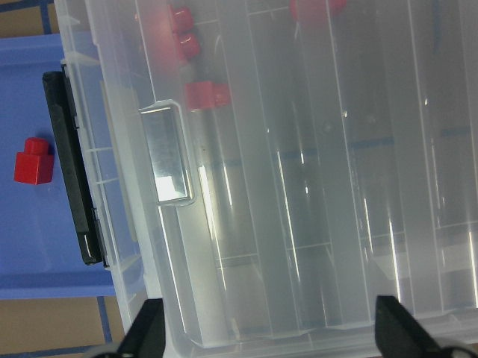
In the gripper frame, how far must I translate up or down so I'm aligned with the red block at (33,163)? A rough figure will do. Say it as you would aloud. Five centimetres up.
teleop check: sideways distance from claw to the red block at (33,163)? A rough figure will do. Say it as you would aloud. Twenty-seven centimetres left.
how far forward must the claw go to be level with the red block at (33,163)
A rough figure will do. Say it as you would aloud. Twenty-seven centimetres.
